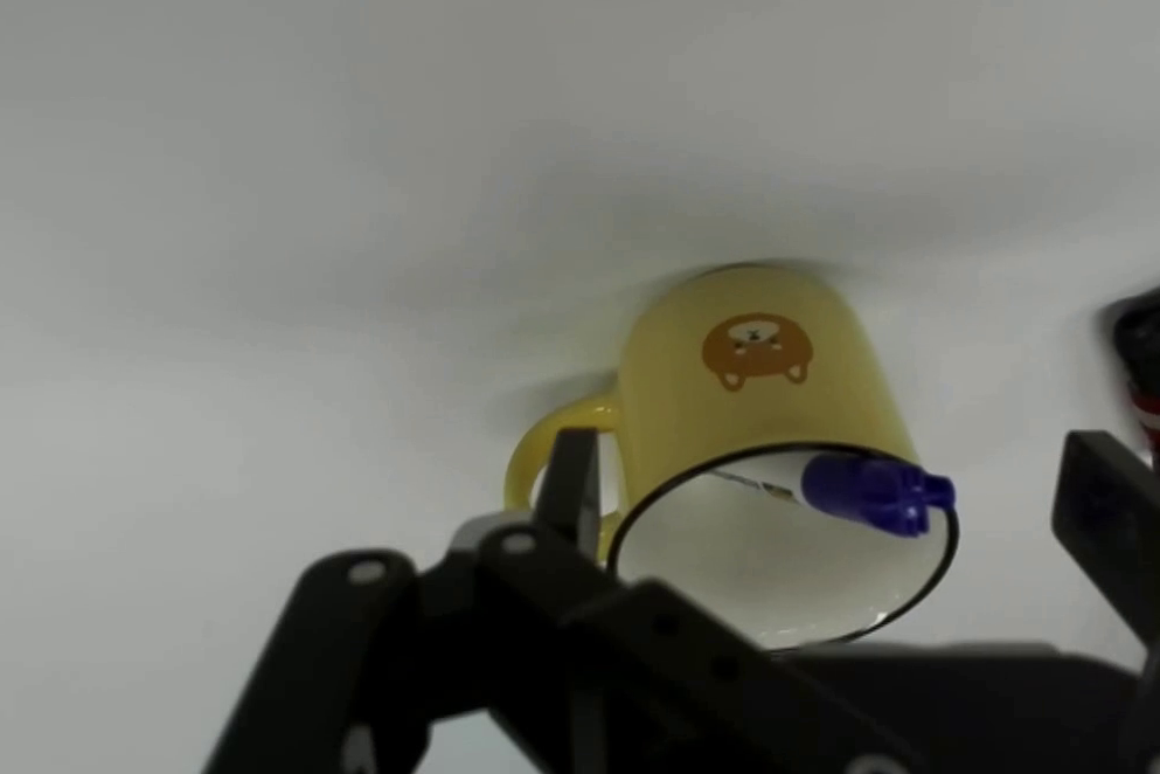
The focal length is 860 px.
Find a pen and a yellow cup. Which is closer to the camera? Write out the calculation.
Pen: at (870, 493), depth ≈ 19.3 cm
Yellow cup: at (756, 400), depth ≈ 21.9 cm
Comparison: 19.3 < 21.9
Closer to the camera: pen
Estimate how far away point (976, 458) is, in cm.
34.2
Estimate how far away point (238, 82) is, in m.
0.223
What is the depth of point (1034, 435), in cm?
33.5
